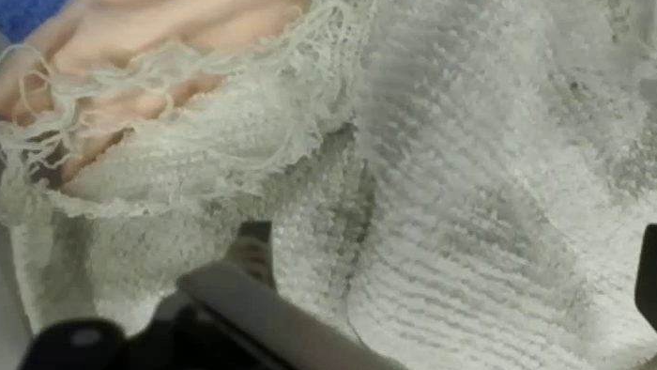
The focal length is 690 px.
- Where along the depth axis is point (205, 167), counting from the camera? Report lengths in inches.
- 8.3 in
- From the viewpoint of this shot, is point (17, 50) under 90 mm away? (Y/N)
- N
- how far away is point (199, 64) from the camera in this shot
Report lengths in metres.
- 0.197 m
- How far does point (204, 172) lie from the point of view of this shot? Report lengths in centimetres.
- 21.1 cm
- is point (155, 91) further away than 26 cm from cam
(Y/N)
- N
